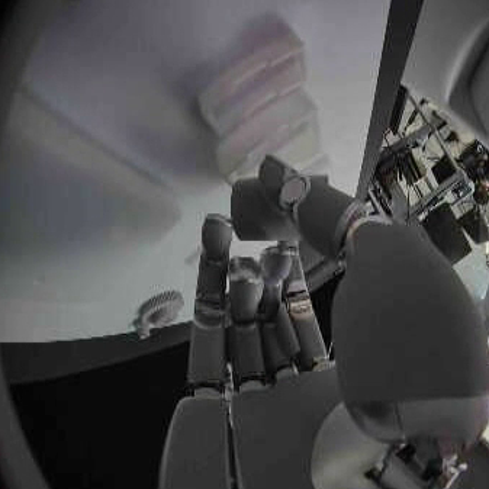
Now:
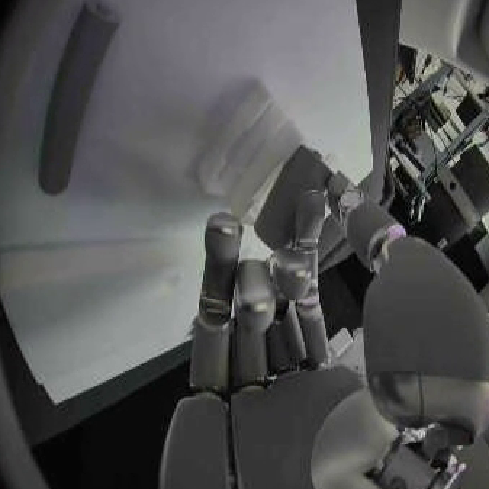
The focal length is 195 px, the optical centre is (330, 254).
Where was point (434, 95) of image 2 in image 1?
[414, 150]
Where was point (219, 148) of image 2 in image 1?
[231, 79]
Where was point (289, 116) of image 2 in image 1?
[303, 88]
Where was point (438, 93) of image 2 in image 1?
[418, 149]
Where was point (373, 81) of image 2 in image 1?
[380, 95]
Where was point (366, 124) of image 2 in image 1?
[363, 138]
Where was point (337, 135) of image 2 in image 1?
[336, 137]
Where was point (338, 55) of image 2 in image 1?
[361, 49]
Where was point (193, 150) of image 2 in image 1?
[204, 67]
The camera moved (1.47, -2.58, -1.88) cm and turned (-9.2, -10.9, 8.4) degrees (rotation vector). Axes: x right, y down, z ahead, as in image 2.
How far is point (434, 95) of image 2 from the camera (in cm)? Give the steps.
Same point in image 1: (414, 150)
Lens distortion: too large to triangulate
Estimated depth ≈ 94.5 cm
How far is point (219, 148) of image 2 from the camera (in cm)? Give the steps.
Same point in image 1: (231, 79)
Lens distortion: too large to triangulate
Estimated depth ≈ 8.7 cm
